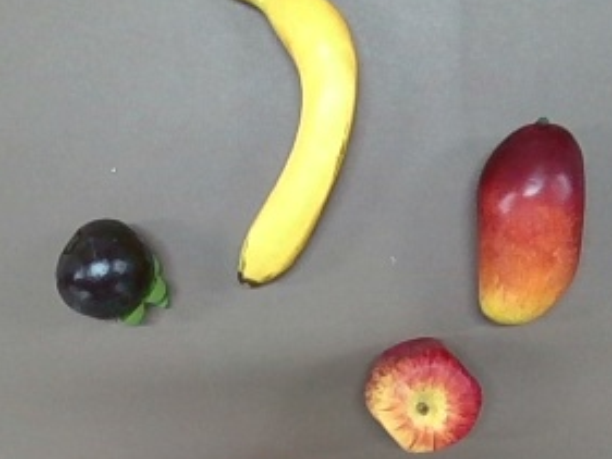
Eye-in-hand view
1. Would a 1 inch slot accommodate the apple at (421, 394) widthwise? True or false?
False
2. Tell me if the red-and-yellow mango-like fruit at (534, 172) is wider than 0.96 inches. True or false?
True
3. Is the dark round fruit at (107, 264)'s width under 3 inches? True or false?
True
4. What's the span of the red-and-yellow mango-like fruit at (534, 172) along its longest direction?
Around 4.5 inches
5. From this vantage point, how far off is the banana at (310, 27)?
Around 19.4 inches
6. How far away from the viewer does the apple at (421, 394) sit?
Around 20.0 inches
